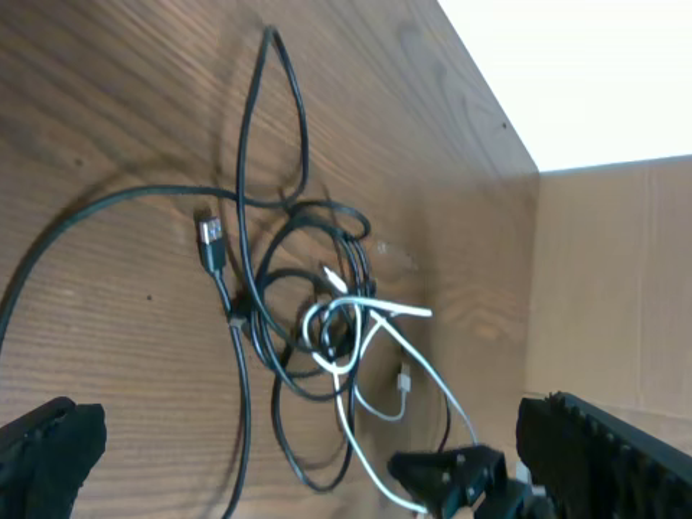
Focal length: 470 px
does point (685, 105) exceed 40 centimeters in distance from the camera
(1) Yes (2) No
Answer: (1)
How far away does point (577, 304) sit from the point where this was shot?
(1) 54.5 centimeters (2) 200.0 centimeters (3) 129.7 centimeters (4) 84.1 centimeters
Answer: (4)
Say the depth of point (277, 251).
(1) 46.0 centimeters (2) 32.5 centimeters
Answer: (2)
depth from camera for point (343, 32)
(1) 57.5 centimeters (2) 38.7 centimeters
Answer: (2)
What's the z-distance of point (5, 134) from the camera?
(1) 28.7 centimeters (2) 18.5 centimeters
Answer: (2)
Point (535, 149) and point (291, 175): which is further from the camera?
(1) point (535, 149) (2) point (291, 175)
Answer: (1)
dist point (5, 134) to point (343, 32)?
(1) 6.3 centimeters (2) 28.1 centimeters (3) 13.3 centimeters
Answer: (2)
